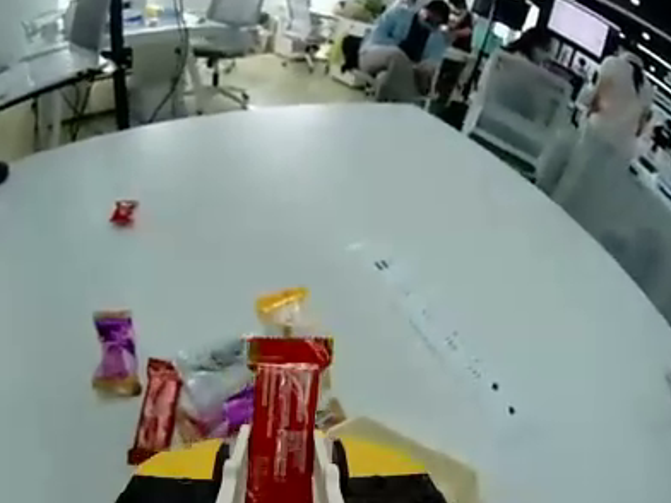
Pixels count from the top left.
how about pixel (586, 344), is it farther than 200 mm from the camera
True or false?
True.
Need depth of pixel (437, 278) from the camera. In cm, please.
45 cm.
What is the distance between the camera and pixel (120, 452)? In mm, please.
211 mm.
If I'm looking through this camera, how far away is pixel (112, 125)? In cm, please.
217 cm.
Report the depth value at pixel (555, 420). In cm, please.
33 cm.
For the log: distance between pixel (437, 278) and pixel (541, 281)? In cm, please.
21 cm.
